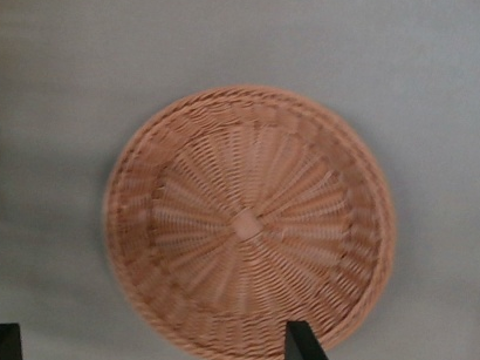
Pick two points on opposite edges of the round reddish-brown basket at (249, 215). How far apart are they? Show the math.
Physical size ≈ 29.0 cm
Edge pixels: (115, 271), (385, 179)
Apparent size = √((385 - 115)² + (271 - 179)²) = 285 px
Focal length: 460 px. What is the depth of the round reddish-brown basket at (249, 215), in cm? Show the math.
Depth = focal length × physical size / apparent size = 460 × 29.0 / 285 = 46.8 cm
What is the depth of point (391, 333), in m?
0.506
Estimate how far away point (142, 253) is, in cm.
51.0
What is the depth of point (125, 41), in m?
0.501
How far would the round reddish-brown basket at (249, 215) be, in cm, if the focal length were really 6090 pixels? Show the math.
Depth = focal length × physical size / apparent size = 6090 × 29.0 / 285 = 619.7 cm
